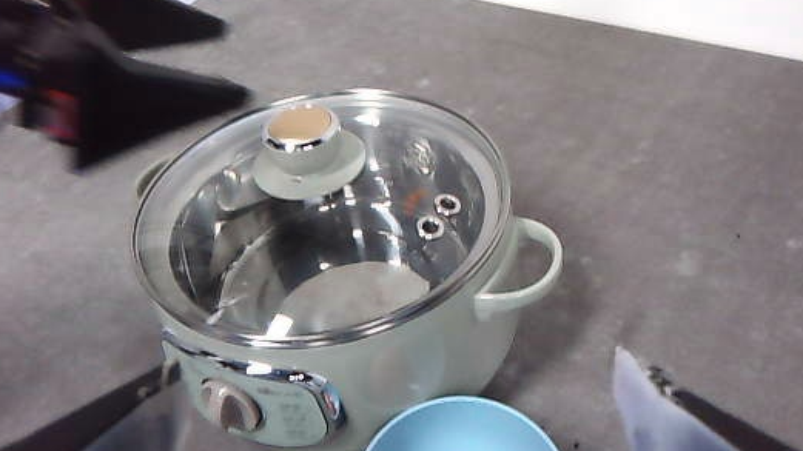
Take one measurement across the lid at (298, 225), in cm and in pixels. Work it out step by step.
Real span ≈ 23.2 cm
Opposite edges: (141, 273), (502, 164)
Span in the image = √((502 - 141)² + (273 - 164)²) = 377 px
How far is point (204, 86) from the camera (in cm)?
37.5
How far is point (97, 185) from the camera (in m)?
0.712
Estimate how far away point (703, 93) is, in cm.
71.1
